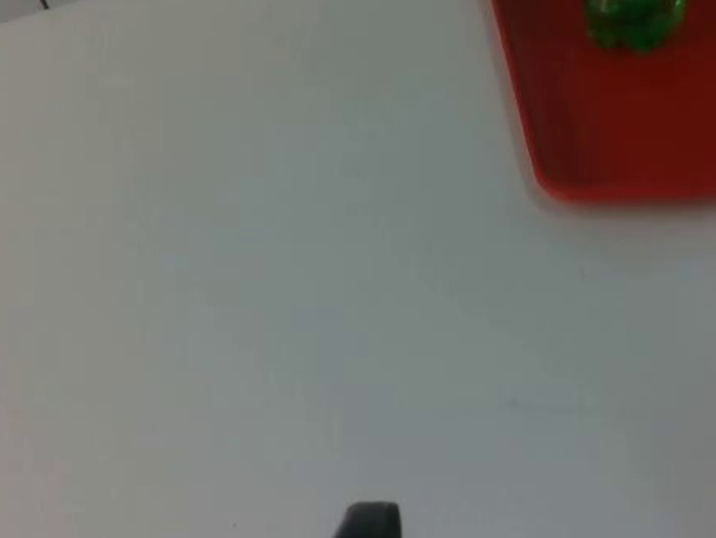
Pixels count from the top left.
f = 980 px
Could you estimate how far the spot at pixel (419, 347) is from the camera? about 49.4 centimeters
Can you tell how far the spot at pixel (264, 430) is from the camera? about 47.9 centimeters
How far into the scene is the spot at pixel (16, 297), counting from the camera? about 56.6 centimeters
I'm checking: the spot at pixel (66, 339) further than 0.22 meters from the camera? yes
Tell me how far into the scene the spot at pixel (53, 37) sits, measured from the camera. about 72.6 centimeters
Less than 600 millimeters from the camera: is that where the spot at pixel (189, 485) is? yes
